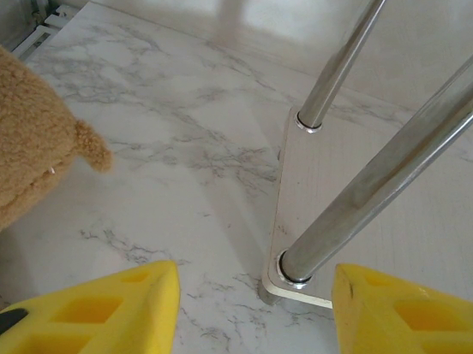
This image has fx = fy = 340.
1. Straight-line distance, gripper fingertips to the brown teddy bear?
approximately 21.6 cm
